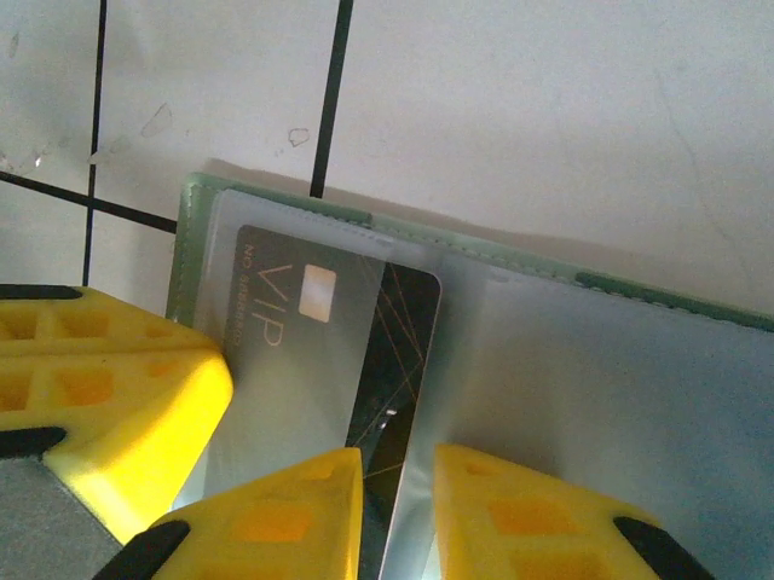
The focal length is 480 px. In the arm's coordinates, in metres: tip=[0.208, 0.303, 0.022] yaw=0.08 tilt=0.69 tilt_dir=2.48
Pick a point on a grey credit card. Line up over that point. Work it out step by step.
Grey credit card: pixel (327, 341)
Spot straight below the gripper: (397, 471)
Error right in the image ≈ -0.016 m
Error up in the image ≈ 0.025 m
Image right, in the arm's axes = (cos(yaw), sin(yaw)) = (cos(0.08), sin(0.08)) = (0.997, 0.080)
Image up, in the arm's axes = (-sin(yaw), cos(yaw)) = (-0.080, 0.997)
Move = error right * image right + error up * image up = -0.016 * (0.997, 0.080) + 0.025 * (-0.080, 0.997) = (-0.018, 0.024) m
New position = tip + move = (0.208, 0.303) + (-0.018, 0.024) = (0.190, 0.327) m
Length of the move = sqrt((-0.018)^2 + 0.024^2) = 0.030 m
Lined up before the move (within 0.02 m)? 0.030 >= 0.02, so no
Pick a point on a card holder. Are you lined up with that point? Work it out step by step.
Card holder: pixel (627, 389)
Spot straight below the gripper: (397, 471)
Error right in the image ≈ 0.041 m
Error up in the image ≈ 0.020 m
Image right, in the arm's axes = (cos(yaw), sin(yaw)) = (cos(0.08), sin(0.08)) = (0.997, 0.080)
Image up, in the arm's axes = (-sin(yaw), cos(yaw)) = (-0.080, 0.997)
Move = error right * image right + error up * image up = 0.041 * (0.997, 0.080) + 0.020 * (-0.080, 0.997) = (0.039, 0.023) m
New position = tip + move = (0.208, 0.303) + (0.039, 0.023) = (0.247, 0.326) m
Length of the move = sqrt(0.039^2 + 0.023^2) = 0.045 m
Lined up (within 0.02 m)? 0.045 >= 0.02, so no
